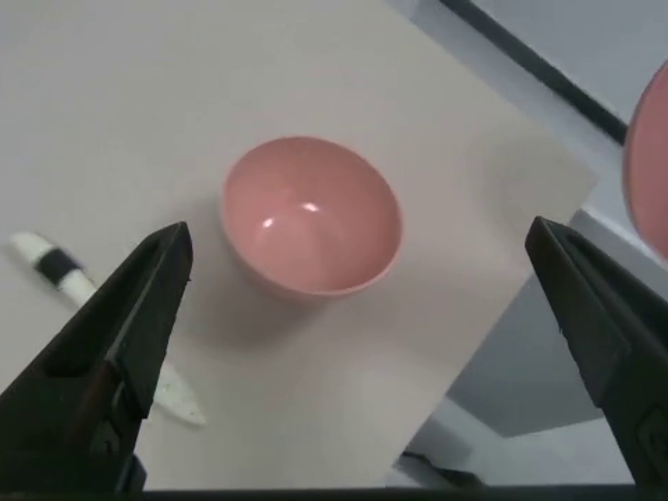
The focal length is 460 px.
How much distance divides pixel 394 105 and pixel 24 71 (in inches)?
15.93

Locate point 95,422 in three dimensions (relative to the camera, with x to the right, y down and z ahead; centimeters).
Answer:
(-3.9, 2.8, 7.4)

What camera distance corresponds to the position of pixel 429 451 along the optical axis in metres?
1.07

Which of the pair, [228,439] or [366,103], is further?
[366,103]

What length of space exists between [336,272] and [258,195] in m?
0.09

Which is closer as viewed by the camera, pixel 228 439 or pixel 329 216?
pixel 228 439

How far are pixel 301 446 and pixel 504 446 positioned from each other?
3.228 feet

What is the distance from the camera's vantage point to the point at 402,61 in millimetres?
643

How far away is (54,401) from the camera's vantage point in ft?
0.24

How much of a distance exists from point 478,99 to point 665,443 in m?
0.64

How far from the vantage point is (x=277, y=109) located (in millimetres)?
516

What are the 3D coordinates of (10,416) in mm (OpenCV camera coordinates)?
(-50, 26, 70)

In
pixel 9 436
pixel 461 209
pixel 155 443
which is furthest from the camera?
pixel 461 209

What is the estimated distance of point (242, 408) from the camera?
1.104 feet

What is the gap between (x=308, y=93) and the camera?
54.6 cm

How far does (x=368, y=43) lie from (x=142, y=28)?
29.5 cm

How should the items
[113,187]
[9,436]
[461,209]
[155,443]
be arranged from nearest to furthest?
[9,436], [155,443], [113,187], [461,209]

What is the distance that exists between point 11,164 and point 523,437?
1221 millimetres

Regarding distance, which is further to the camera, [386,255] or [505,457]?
[505,457]

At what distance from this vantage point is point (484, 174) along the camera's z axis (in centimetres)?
56.8

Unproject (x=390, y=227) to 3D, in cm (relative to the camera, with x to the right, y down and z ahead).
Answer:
(4.5, -1.9, 37.8)

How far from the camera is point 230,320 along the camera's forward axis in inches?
14.50

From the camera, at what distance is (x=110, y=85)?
459mm
